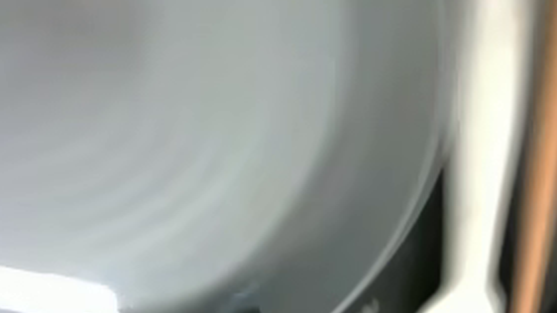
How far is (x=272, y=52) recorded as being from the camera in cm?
14.6

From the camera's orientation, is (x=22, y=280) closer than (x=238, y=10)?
No

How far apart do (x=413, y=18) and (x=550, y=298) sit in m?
0.099

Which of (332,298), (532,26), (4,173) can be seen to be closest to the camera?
(532,26)

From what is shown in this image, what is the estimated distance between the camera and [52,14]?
0.461ft

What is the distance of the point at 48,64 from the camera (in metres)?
0.146

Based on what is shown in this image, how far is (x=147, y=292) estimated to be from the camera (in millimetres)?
176

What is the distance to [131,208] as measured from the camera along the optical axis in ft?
0.537

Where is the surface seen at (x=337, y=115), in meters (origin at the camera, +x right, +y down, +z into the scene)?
(0.014, -0.010, 0.155)

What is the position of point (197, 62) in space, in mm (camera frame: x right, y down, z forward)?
(-17, -21, 147)

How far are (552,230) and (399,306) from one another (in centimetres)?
4.8

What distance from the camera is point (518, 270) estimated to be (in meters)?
0.174

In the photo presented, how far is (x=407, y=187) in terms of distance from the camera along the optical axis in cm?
16.5

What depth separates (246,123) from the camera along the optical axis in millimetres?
154

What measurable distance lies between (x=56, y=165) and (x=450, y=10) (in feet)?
0.312

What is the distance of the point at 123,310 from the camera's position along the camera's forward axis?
0.178 meters

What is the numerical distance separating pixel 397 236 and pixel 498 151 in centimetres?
3.7

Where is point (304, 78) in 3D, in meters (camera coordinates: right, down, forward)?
(0.006, -0.018, 0.150)

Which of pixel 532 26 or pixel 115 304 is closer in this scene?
pixel 532 26

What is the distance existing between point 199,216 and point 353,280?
4.5 centimetres

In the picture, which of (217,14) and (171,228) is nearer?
(217,14)

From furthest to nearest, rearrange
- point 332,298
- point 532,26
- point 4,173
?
point 332,298 → point 4,173 → point 532,26
